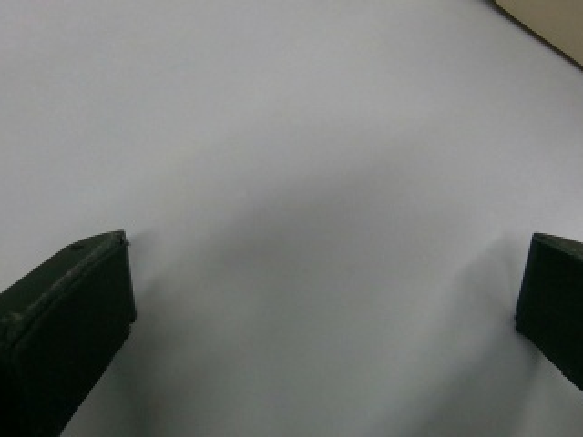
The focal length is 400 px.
whether pixel (554,141) is farther from the viewer than pixel (443,366)
Answer yes or no. -> yes
Between pixel (543,148) and pixel (361,406), which is at greater depth? -> pixel (543,148)
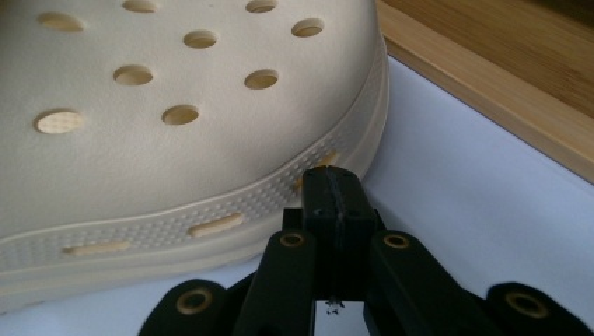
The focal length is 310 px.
Between pixel (430,41) and pixel (88,296), which is at greater depth? -> pixel (430,41)
